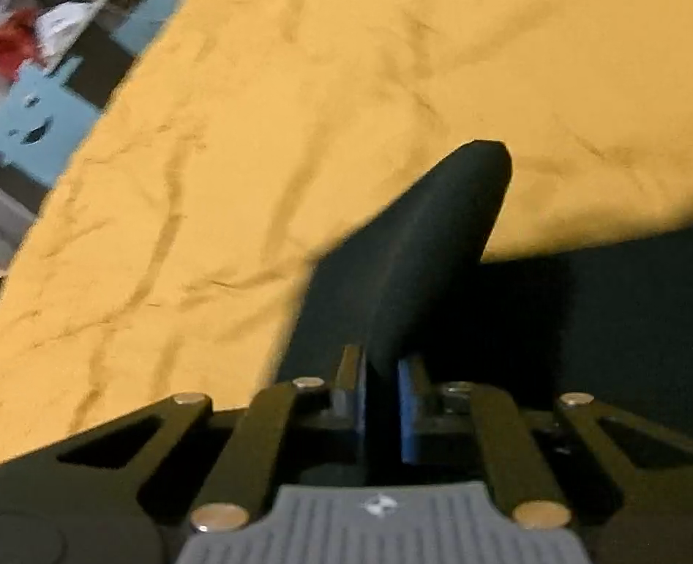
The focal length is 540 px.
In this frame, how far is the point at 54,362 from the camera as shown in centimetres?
60.4

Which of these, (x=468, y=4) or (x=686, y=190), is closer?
(x=686, y=190)

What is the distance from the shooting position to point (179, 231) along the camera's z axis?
0.56 m

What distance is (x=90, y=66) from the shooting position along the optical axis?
6.731 feet

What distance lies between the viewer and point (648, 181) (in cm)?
22.7

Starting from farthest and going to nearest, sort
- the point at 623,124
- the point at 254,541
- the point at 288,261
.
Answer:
the point at 288,261
the point at 623,124
the point at 254,541

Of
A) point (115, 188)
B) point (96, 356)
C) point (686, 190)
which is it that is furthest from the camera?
point (115, 188)

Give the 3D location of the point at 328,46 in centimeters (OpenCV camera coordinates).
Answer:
(-2.2, -24.9, 54.6)

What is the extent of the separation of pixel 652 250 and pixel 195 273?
0.40 meters

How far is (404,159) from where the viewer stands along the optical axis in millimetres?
368

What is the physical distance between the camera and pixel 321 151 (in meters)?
0.45

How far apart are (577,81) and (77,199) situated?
79.7cm

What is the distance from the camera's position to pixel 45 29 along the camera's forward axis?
1.98 meters

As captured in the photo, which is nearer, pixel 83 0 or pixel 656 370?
pixel 656 370

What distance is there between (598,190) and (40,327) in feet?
2.44

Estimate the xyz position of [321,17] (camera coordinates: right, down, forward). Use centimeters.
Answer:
(-3.4, -31.8, 61.0)

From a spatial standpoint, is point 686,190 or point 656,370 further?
point 686,190

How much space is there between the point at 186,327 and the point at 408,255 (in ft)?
1.06

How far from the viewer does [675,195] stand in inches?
8.38

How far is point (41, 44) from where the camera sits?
201.3cm

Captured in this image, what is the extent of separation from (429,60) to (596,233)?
0.24m

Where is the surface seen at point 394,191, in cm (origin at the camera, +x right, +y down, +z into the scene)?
(3.2, -5.9, 35.7)

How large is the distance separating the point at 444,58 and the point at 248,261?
0.736 ft
